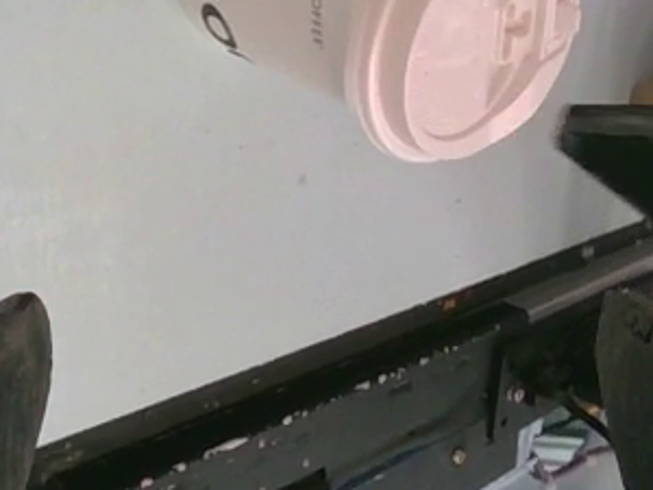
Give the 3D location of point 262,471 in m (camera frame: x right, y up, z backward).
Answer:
(-0.032, -0.111, -0.466)

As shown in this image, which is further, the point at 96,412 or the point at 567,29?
the point at 96,412

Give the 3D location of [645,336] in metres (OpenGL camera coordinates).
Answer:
(0.042, -0.012, -0.125)

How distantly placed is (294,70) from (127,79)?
0.260 feet

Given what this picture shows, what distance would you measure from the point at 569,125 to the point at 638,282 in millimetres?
505

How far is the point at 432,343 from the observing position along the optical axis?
0.539 m

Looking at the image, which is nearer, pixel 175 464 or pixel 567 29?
pixel 567 29

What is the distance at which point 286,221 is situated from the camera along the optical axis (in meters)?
0.426

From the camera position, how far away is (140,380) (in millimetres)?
396

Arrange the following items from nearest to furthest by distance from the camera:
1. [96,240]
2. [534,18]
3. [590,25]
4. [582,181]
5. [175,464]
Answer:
[534,18] < [96,240] < [175,464] < [590,25] < [582,181]

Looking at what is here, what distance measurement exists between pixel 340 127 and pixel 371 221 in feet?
0.188

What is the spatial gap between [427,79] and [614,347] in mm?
150

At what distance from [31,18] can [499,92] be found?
15.8 cm

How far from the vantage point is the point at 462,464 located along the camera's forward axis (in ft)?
1.935

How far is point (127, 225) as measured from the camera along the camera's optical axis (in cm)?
36.6

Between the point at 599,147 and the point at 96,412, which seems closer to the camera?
the point at 599,147

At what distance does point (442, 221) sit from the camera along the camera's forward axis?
0.508 metres

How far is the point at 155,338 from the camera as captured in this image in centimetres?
39.5

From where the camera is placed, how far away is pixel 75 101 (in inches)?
13.13

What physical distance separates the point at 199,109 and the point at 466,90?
4.96 inches

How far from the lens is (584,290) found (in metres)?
0.633

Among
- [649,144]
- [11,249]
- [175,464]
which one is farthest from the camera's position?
[175,464]

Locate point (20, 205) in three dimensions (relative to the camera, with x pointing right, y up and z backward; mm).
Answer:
(-109, 14, -332)
